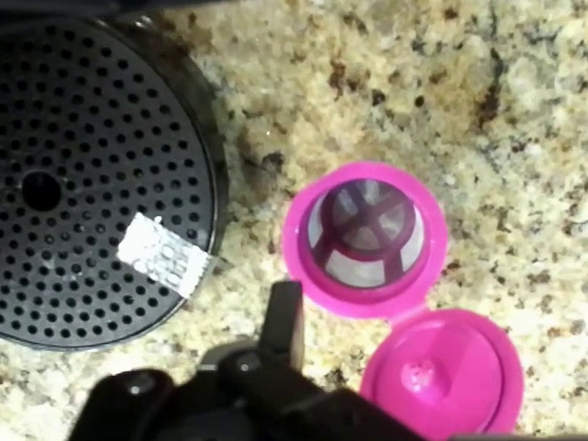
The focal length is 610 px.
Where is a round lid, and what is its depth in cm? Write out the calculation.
Location: (444, 377)
Edge pixels: (391, 334), (516, 420)
Size in pixels = √((516 − 391)² + (420 − 334)²) = 152 px
True size ≈ 4.7 cm
Depth = focal length × true size ÷ size in pixels = 610 × 4.7 ÷ 152 = 18.9 cm
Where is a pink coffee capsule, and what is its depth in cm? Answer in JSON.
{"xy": [363, 244], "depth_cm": 23.1}
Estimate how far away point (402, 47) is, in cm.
21.8
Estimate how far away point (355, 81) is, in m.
0.22
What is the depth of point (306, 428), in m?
0.09
